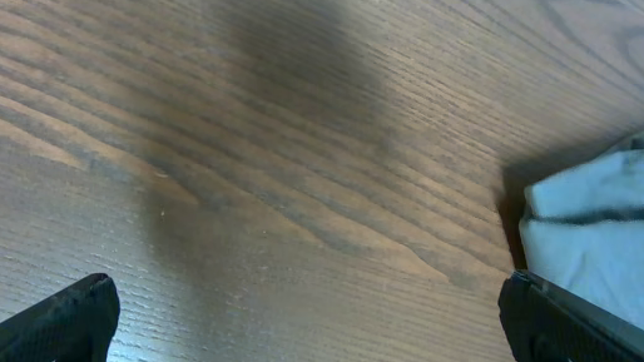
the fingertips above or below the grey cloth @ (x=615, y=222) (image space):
below
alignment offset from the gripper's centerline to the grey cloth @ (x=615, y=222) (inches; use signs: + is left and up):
-8, -4
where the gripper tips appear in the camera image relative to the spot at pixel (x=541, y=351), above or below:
above
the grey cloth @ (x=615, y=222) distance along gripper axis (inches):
6
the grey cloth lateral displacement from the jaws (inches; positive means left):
-8
